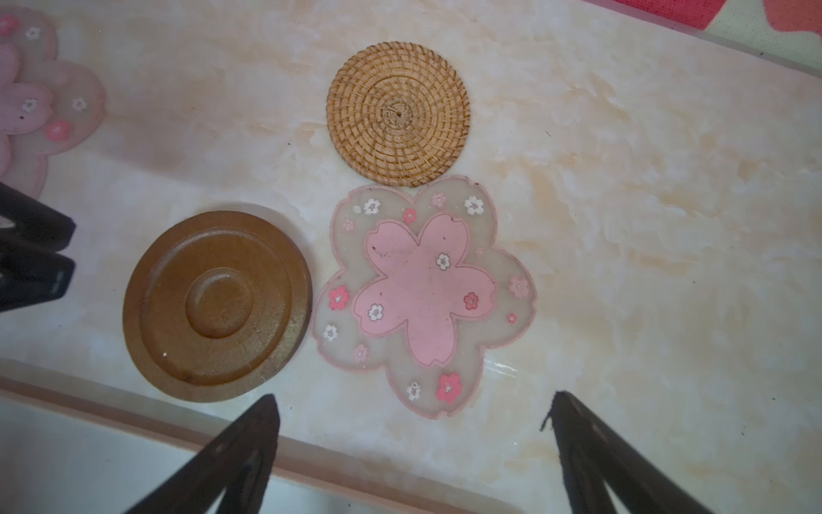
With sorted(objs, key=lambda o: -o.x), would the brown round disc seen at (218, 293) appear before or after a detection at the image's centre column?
after
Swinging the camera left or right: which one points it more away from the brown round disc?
right
